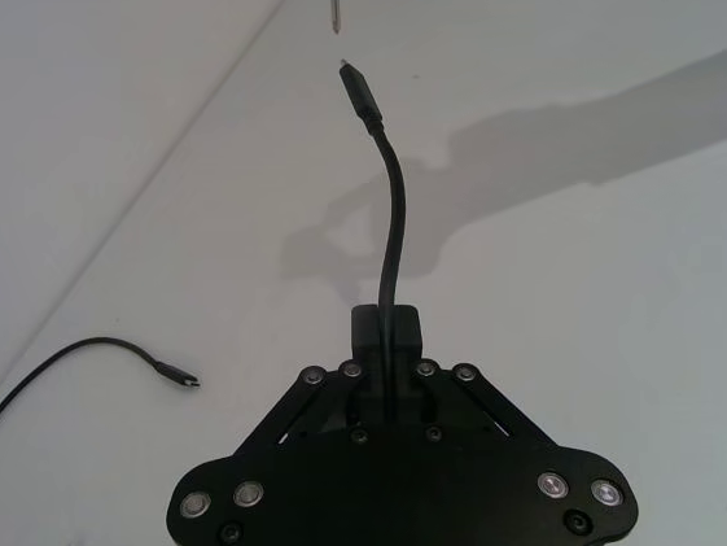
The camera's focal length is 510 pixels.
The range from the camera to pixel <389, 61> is 0.436 metres.
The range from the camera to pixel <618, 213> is 0.284 metres.
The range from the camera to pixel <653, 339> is 0.240 metres.
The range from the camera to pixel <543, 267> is 0.278 metres.
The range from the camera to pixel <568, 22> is 0.388 metres.
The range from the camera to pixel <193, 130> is 0.470 metres.
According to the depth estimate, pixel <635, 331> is 0.244 metres from the camera.
